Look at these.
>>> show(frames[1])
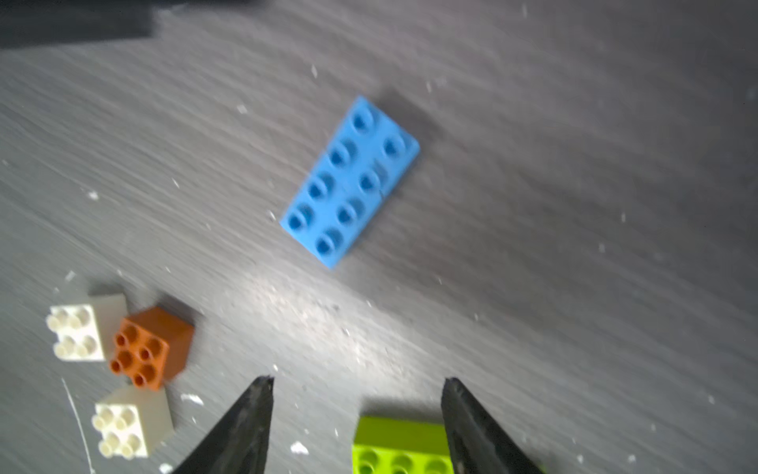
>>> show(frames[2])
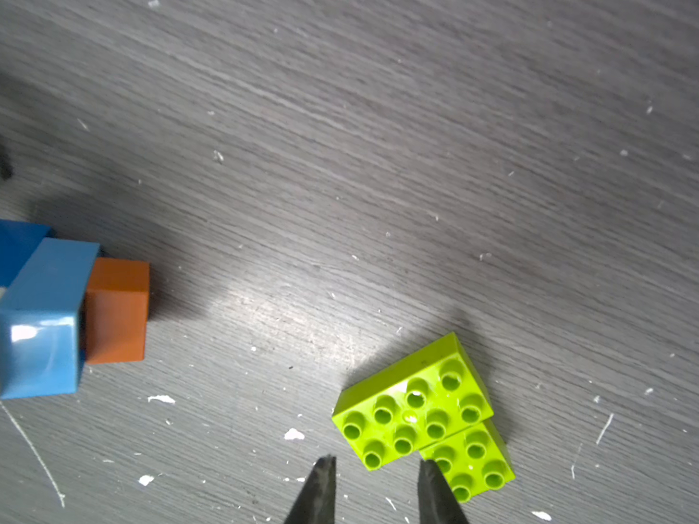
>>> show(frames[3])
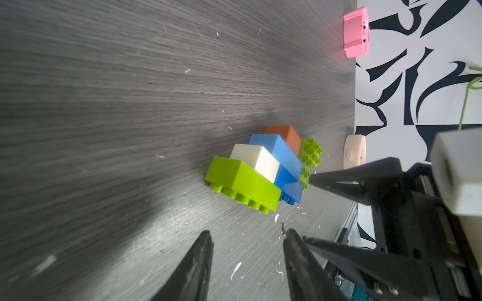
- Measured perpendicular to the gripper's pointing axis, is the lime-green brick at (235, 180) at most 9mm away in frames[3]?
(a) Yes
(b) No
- b
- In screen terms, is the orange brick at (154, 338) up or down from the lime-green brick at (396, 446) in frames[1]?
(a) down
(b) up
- b
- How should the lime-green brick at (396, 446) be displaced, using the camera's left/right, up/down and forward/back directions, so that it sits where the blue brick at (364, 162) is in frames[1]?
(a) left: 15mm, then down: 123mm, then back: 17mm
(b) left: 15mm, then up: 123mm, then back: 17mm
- b
